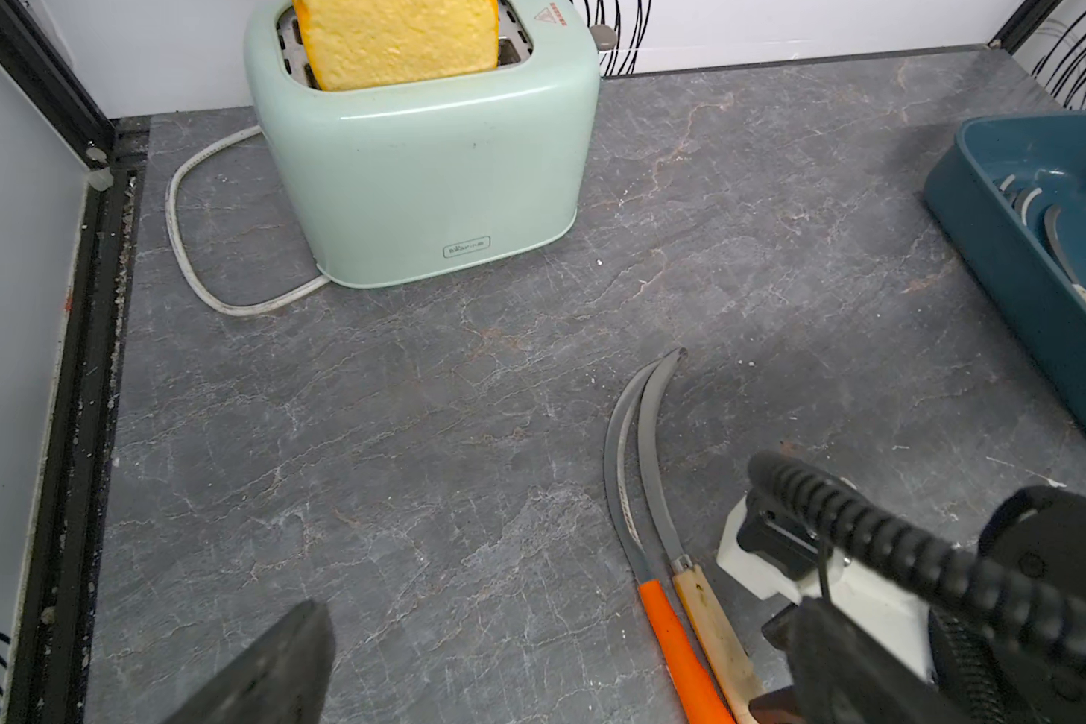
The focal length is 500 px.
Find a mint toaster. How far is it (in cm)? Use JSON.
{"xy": [422, 175], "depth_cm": 32.5}
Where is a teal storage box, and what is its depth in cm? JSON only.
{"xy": [1009, 285], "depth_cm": 47.1}
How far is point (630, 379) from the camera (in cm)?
40.8
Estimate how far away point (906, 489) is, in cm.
39.4
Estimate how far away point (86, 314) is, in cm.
42.1
